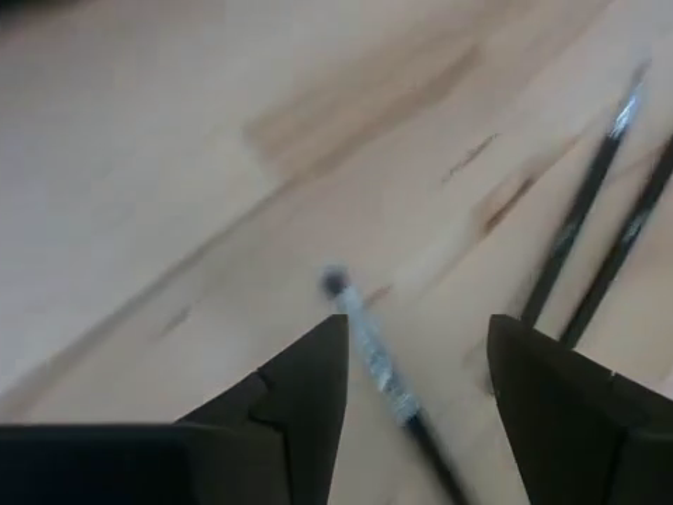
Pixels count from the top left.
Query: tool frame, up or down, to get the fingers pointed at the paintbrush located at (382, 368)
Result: down
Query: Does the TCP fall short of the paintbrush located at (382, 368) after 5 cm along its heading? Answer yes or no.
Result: no
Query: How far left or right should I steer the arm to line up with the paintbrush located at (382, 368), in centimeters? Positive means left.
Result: 1.1
